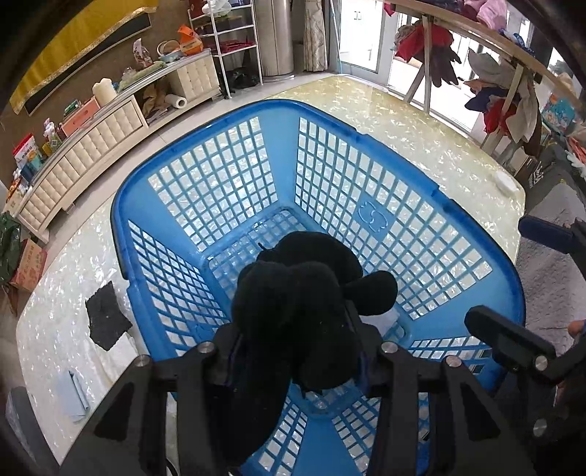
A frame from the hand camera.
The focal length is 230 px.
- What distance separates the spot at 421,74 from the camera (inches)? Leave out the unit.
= 21.5
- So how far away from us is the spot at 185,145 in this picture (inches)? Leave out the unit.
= 6.0
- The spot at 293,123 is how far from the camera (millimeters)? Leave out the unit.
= 179
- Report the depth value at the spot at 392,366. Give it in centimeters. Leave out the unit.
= 6.4
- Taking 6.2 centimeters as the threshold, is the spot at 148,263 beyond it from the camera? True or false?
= True.
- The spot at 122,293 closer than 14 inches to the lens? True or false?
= True.
